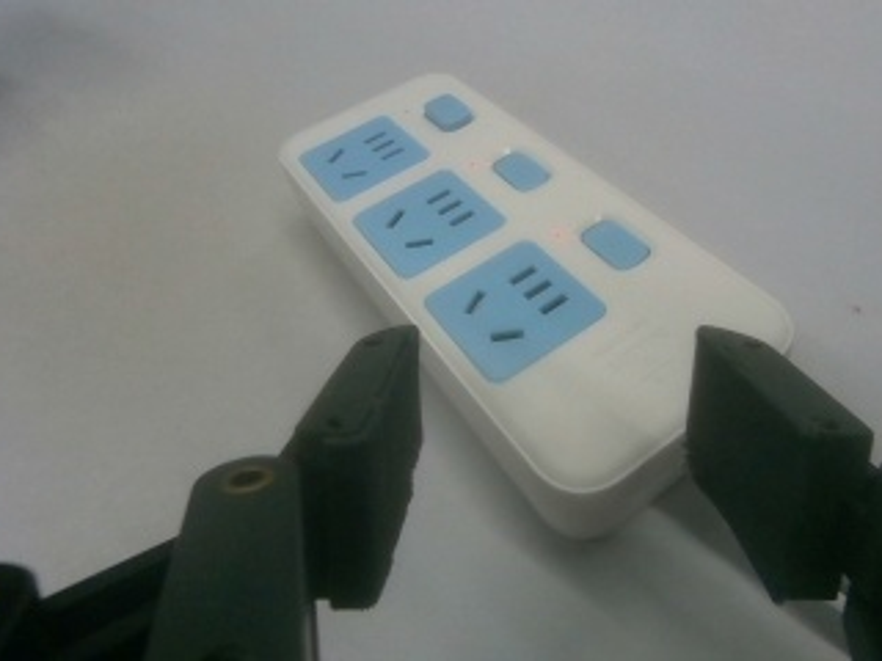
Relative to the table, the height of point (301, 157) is 2.8 cm.
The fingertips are 5.0 cm off the table.
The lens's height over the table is 14.4 cm.
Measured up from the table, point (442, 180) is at 2.9 cm.
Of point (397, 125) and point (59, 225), point (59, 225) is lower.
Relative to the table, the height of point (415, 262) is 3.0 cm.
